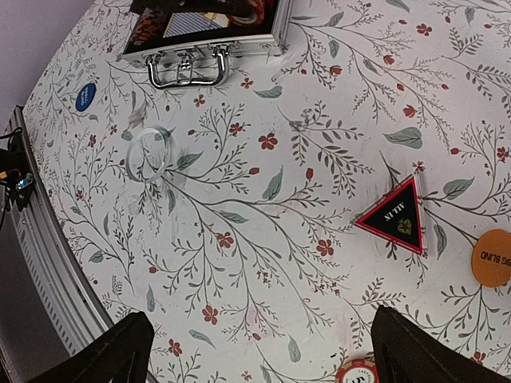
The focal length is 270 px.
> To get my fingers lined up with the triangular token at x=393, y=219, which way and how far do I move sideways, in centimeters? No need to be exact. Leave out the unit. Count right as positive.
+11
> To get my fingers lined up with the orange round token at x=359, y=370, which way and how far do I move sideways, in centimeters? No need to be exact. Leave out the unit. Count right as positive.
+8
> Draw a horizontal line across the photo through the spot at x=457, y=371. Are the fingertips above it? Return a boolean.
True
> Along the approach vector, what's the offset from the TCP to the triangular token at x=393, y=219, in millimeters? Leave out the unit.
103
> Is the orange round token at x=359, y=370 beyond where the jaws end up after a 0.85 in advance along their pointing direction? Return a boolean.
True
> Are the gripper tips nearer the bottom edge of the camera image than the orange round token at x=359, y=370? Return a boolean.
False
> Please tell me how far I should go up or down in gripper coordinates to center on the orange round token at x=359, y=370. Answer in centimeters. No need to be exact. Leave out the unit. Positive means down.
+12
